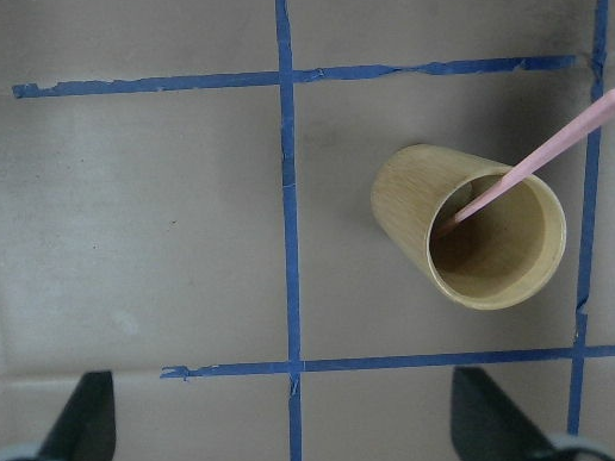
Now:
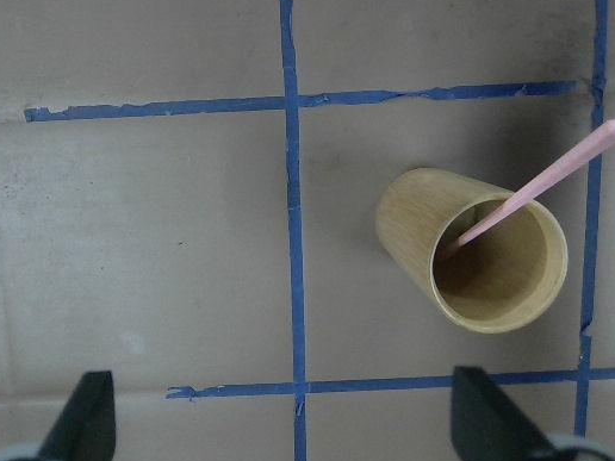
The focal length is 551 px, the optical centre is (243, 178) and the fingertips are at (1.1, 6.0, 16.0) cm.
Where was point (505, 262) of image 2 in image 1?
[503, 238]
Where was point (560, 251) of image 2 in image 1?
[559, 227]
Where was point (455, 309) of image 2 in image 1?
[452, 286]
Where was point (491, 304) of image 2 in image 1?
[488, 281]
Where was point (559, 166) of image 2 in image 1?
[559, 138]
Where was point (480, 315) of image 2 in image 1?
[477, 291]
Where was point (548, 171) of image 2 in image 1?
[547, 145]
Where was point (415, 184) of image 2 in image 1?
[411, 160]
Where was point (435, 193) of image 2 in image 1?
[432, 169]
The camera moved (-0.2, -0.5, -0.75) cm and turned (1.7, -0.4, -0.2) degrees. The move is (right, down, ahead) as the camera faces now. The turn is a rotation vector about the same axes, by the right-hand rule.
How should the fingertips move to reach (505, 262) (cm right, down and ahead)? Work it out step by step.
In image 1: (503, 238)
Lens distortion: small
Without the rotation = (503, 238) rotated by (-1.7, 0.4, 0.2) degrees = (508, 256)
Shift in y = 256 - 262 = -6 px, too small to triangulate
Estimated depth ≈ 37.0 cm
Right of the camera = (x - centre x) × depth / focal length = (505 - 243) × 37.0 / 551 = 17.6 cm
Down from the camera = (y - centre y) × depth / focal length = (262 - 178) × 37.0 / 551 = 5.6 cm
Offset = (right, down, depth) - fingertips = (17.6, 5.6, 37.0) - (1.1, 6.0, 16.0) = (16.5, -0.4, 21.0) cm
Between the fingers? no
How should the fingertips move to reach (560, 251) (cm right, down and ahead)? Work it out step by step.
In image 1: (559, 227)
Lens distortion: small
Without the rotation = (559, 227) rotated by (-1.7, 0.4, 0.2) degrees = (565, 245)
Shift in y = 245 - 251 = -6 px, too small to triangulate
Estimated depth ≈ 31.7 cm
Right of the camera = (x - centre x) × depth / focal length = (560 - 243) × 31.7 / 551 = 18.2 cm
Down from the camera = (y - centre y) × depth / focal length = (251 - 178) × 31.7 / 551 = 4.2 cm
Offset = (right, down, depth) - fingertips = (18.2, 4.2, 31.7) - (1.1, 6.0, 16.0) = (17.1, -1.8, 15.7) cm
Between the fingers? no
